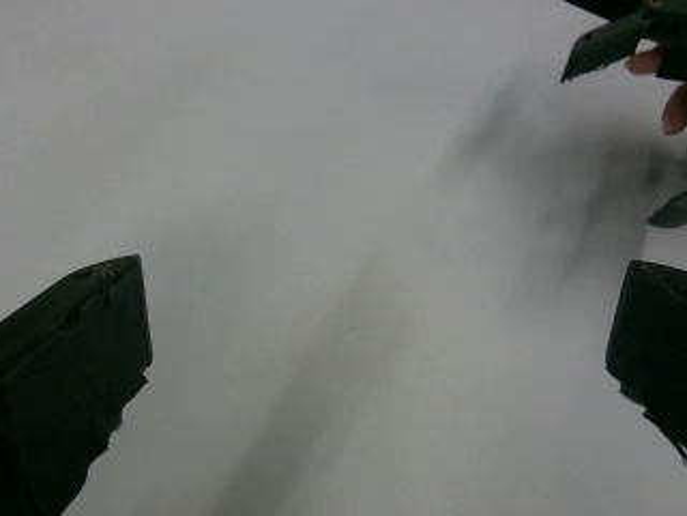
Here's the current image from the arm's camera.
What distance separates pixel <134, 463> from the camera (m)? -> Around 0.184 m
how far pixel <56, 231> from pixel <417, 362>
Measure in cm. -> Around 18.9 cm
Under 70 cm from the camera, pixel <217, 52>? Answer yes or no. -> Yes
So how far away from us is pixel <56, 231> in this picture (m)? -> Around 0.226 m
